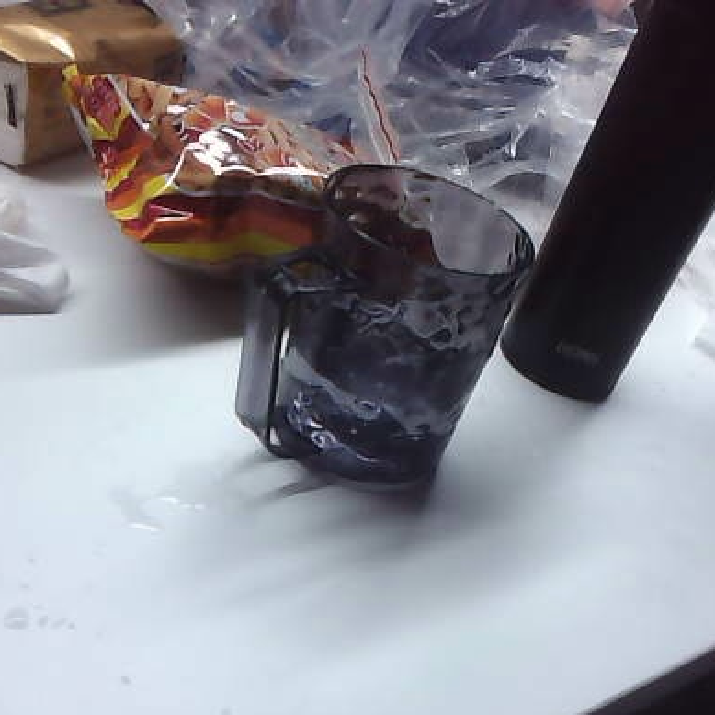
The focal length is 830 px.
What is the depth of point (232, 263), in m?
0.38
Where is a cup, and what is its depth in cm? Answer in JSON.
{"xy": [381, 331], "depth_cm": 27.3}
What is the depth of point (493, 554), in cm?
31.3
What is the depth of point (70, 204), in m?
0.42
